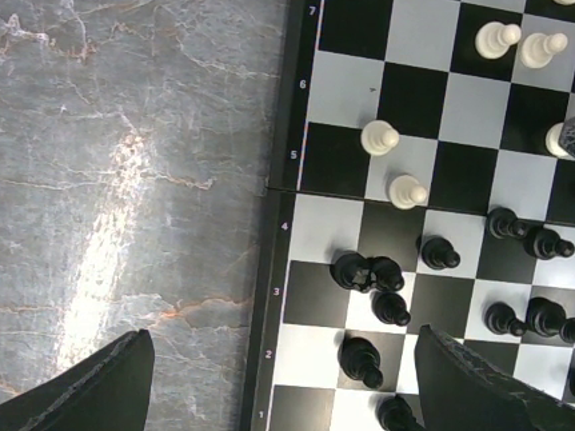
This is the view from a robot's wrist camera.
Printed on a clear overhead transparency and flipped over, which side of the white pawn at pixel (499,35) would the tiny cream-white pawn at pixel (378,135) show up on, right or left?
right
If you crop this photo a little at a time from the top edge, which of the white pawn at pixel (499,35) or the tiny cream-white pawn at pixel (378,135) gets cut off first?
the white pawn
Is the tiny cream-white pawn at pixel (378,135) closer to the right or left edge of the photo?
right
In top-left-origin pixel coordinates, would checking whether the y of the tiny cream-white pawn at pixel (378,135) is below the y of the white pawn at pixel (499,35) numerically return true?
no
